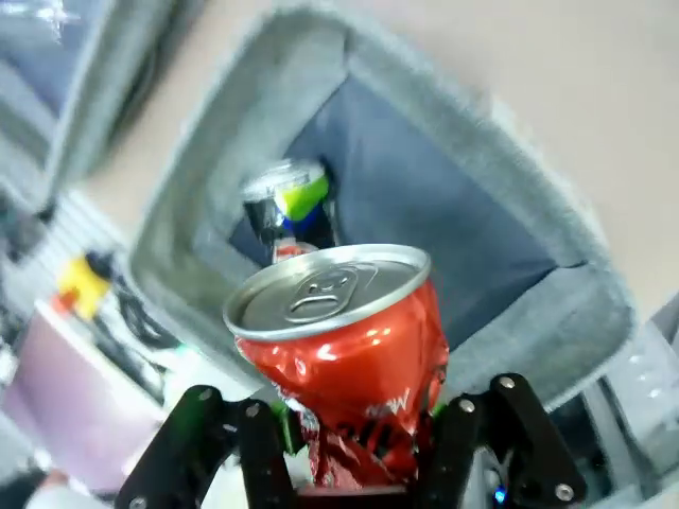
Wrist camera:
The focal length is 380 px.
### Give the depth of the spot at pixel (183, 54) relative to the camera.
around 0.237 metres

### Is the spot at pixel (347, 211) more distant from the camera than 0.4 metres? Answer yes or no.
no

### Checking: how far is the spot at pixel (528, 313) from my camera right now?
around 0.269 metres

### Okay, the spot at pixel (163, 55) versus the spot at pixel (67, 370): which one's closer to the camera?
the spot at pixel (163, 55)

